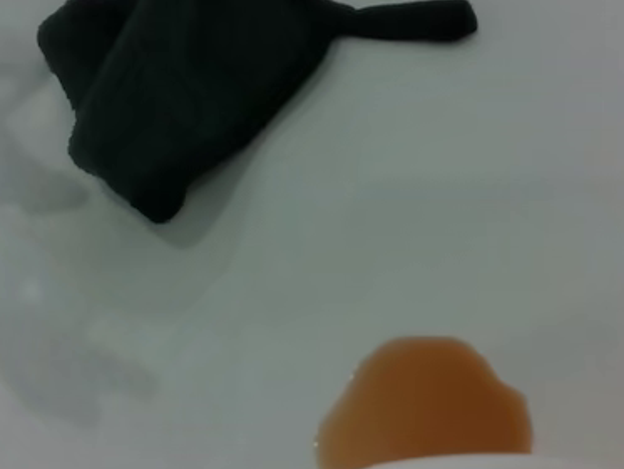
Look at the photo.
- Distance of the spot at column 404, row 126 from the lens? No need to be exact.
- Approx. 314 mm.
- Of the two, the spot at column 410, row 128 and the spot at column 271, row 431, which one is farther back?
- The spot at column 410, row 128.
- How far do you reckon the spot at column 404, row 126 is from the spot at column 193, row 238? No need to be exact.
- Approx. 75 mm.
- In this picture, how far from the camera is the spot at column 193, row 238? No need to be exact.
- Approx. 293 mm.
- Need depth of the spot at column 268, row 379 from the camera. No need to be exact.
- Approx. 265 mm.
